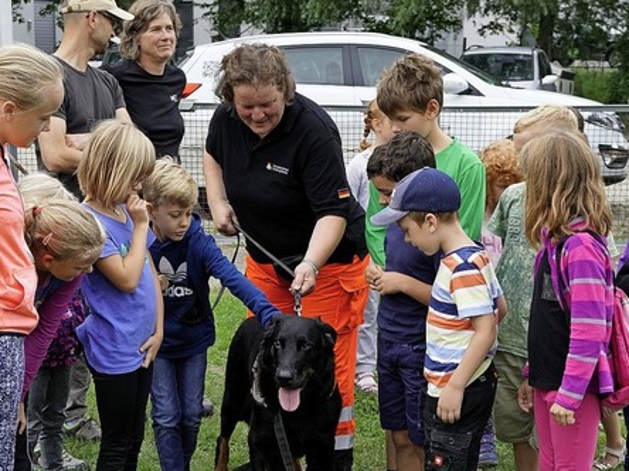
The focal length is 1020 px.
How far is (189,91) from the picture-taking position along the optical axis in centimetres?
1066

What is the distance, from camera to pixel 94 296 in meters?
3.80

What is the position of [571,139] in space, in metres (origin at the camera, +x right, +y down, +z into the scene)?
(0.92, -0.34, 3.65)

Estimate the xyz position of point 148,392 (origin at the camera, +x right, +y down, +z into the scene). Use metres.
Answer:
(-0.64, 0.61, 3.96)

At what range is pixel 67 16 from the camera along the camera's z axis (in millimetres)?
4888

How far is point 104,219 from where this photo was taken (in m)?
3.80

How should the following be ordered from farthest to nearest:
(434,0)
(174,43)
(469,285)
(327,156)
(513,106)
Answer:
(434,0), (513,106), (174,43), (327,156), (469,285)

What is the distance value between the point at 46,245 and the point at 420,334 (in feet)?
4.85

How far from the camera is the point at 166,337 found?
13.9 ft

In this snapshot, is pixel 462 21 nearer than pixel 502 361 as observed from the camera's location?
No

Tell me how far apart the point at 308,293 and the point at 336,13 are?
2073 centimetres

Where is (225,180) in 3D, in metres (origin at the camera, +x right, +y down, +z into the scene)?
(-0.39, -0.24, 4.49)

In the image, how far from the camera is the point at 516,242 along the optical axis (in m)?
4.22

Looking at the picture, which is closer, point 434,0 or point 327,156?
point 327,156

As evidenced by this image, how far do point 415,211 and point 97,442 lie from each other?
2350 mm

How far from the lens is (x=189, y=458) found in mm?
4422

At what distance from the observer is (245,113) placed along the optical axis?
4.16m

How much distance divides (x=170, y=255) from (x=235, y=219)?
38cm

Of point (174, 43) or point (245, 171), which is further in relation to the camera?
point (174, 43)

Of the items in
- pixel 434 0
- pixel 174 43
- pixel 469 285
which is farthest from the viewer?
pixel 434 0

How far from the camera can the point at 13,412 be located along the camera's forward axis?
11.1 feet

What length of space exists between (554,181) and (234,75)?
1.33 m

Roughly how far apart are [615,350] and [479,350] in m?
0.48
